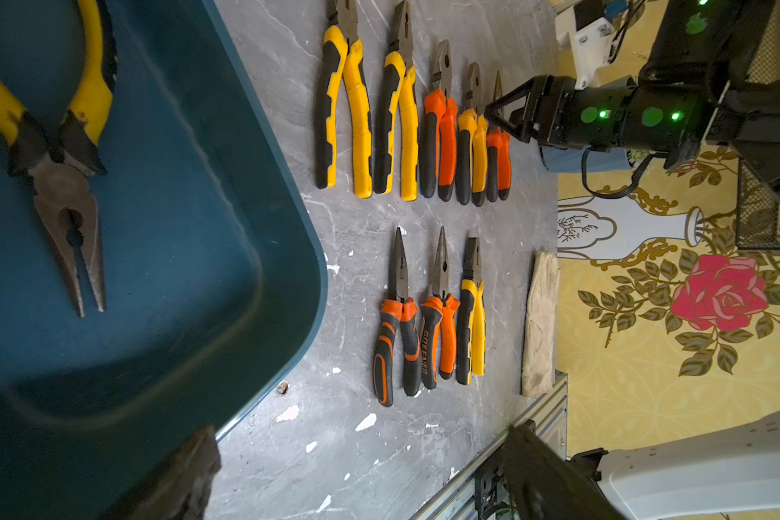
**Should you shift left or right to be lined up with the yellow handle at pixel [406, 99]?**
Right

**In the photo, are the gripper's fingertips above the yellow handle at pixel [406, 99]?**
No

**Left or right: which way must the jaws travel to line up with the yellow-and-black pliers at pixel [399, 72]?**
Right

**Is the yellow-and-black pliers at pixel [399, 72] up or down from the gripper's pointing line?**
Up

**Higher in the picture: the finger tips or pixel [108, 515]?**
The finger tips

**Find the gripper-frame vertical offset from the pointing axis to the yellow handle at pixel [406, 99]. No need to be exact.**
Up 9cm

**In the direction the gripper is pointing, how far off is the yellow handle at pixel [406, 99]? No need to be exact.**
28cm

